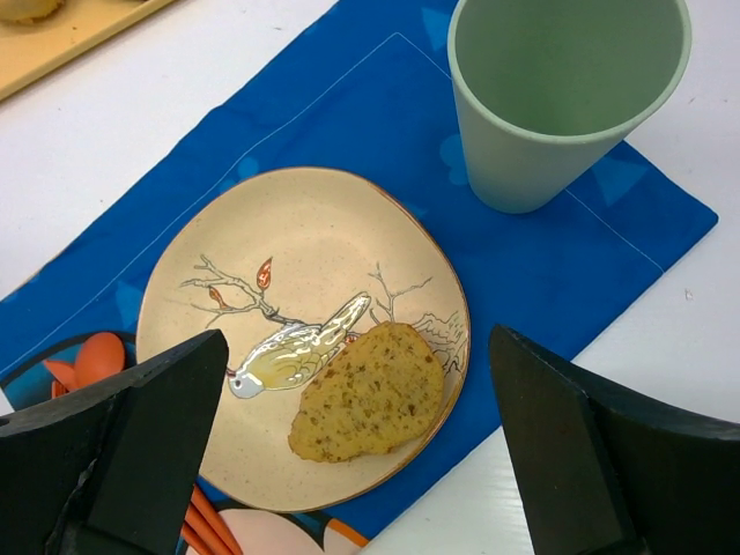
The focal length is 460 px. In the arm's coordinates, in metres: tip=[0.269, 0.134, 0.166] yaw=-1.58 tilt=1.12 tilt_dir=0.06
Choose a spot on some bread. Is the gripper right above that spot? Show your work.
Bread: at (374, 399)
Spot straight below the gripper: (396, 362)
Gap right in the picture ≈ -0.013 m
Gap up in the picture ≈ -0.020 m
Picture right, in the arm's axes = (cos(yaw), sin(yaw)) = (cos(-1.58), sin(-1.58)) = (-0.009, -1.000)
Picture up, in the arm's axes = (-sin(yaw), cos(yaw)) = (1.000, -0.009)
Move = gap right · picture right + gap up · picture up = -0.013 · (-0.009, -1.000) + (-0.020) · (1.000, -0.009) = (-0.020, 0.013) m
Goal = tip + move = (0.269, 0.134) + (-0.020, 0.013) = (0.249, 0.147) m
Length of the move = √((-0.020)² + 0.013²) = 0.024 m
Lined up (within 0.02 m)? 0.024 ≥ 0.02, so no
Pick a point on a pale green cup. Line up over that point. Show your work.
Pale green cup: at (556, 78)
Spot straight below the gripper: (396, 362)
Gap right in the picture ≈ 0.095 m
Gap up in the picture ≈ 0.144 m
Picture right, in the arm's axes = (cos(yaw), sin(yaw)) = (cos(-1.58), sin(-1.58)) = (-0.009, -1.000)
Picture up, in the arm's axes = (-sin(yaw), cos(yaw)) = (1.000, -0.009)
Move = gap right · picture right + gap up · picture up = 0.095 · (-0.009, -1.000) + 0.144 · (1.000, -0.009) = (0.143, -0.096) m
Goal = tip + move = (0.269, 0.134) + (0.143, -0.096) = (0.412, 0.038) m
Length of the move = √(0.143² + (-0.096)²) = 0.172 m
Lined up already (within 0.02 m)? 0.172 ≥ 0.02, so no
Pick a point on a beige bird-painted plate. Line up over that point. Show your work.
Beige bird-painted plate: at (304, 257)
Spot straight below the gripper: (396, 362)
Gap right in the picture ≈ -0.059 m
Gap up in the picture ≈ 0.068 m
Picture right, in the arm's axes = (cos(yaw), sin(yaw)) = (cos(-1.58), sin(-1.58)) = (-0.009, -1.000)
Picture up, in the arm's axes = (-sin(yaw), cos(yaw)) = (1.000, -0.009)
Move = gap right · picture right + gap up · picture up = -0.059 · (-0.009, -1.000) + 0.068 · (1.000, -0.009) = (0.069, 0.058) m
Goal = tip + move = (0.269, 0.134) + (0.069, 0.058) = (0.338, 0.192) m
Length of the move = √(0.069² + 0.058²) = 0.090 m
Lined up already (within 0.02 m)? 0.090 ≥ 0.02, so no
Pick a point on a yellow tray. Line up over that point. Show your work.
Yellow tray: at (31, 49)
Spot straight below the gripper: (396, 362)
Gap right in the picture ≈ -0.289 m
Gap up in the picture ≈ 0.256 m
Picture right, in the arm's axes = (cos(yaw), sin(yaw)) = (cos(-1.58), sin(-1.58)) = (-0.009, -1.000)
Picture up, in the arm's axes = (-sin(yaw), cos(yaw)) = (1.000, -0.009)
Move = gap right · picture right + gap up · picture up = -0.289 · (-0.009, -1.000) + 0.256 · (1.000, -0.009) = (0.259, 0.287) m
Goal = tip + move = (0.269, 0.134) + (0.259, 0.287) = (0.528, 0.421) m
Length of the move = √(0.259² + 0.287²) = 0.387 m
Lined up already (within 0.02 m)? 0.387 ≥ 0.02, so no
